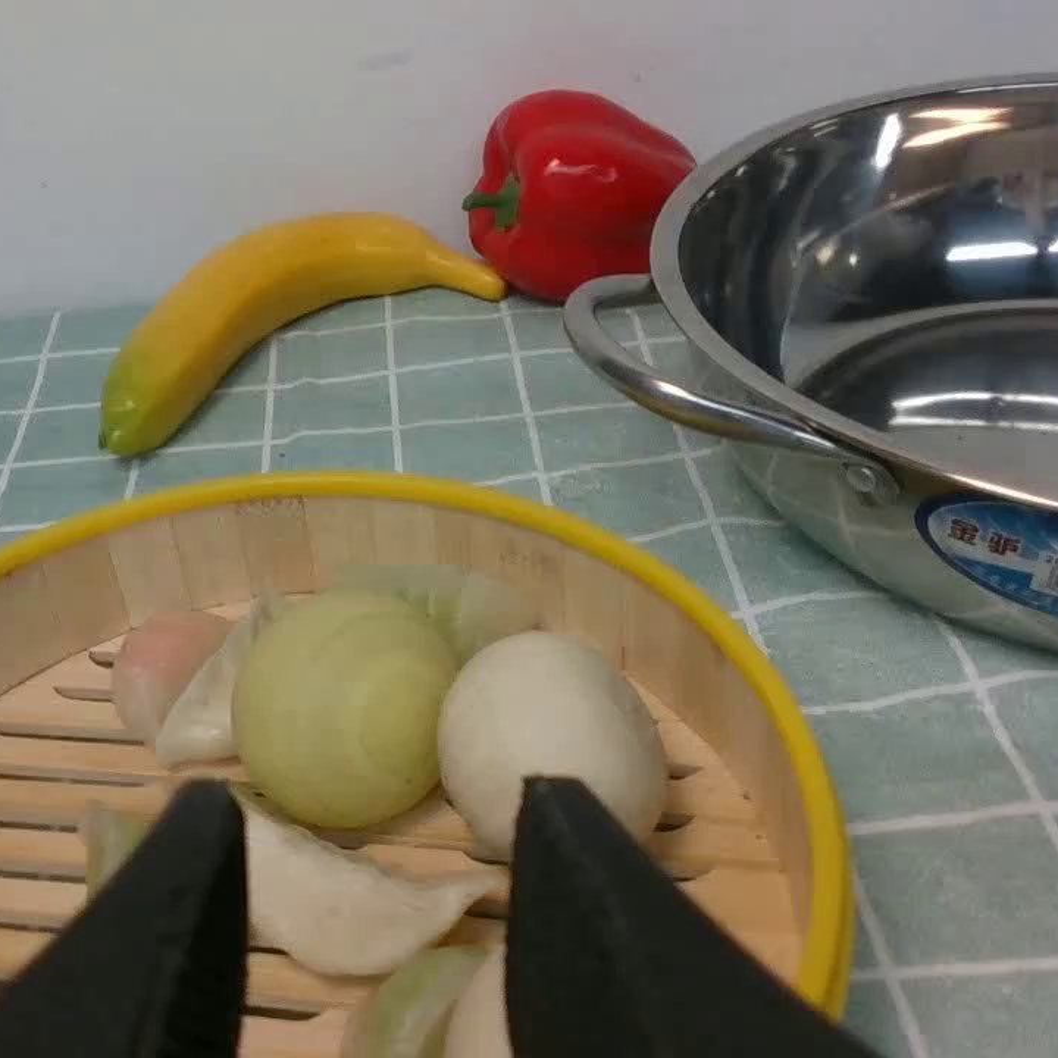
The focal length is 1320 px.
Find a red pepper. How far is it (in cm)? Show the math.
Pixel: (582, 171)
Edges: (527, 291), (611, 102)
Span in the image = √((611 - 527)² + (291 - 102)²) = 207 px
True span ≈ 7.6 cm
Distance = focal length × true span / span in the image = 1320 × 7.6 / 207 = 48.5 cm
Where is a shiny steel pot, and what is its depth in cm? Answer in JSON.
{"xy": [967, 276], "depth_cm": 46.7}
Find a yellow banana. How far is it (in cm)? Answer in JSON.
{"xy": [326, 259], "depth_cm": 52.2}
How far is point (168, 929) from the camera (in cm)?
8.7
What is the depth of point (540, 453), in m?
0.442
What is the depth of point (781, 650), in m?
0.355
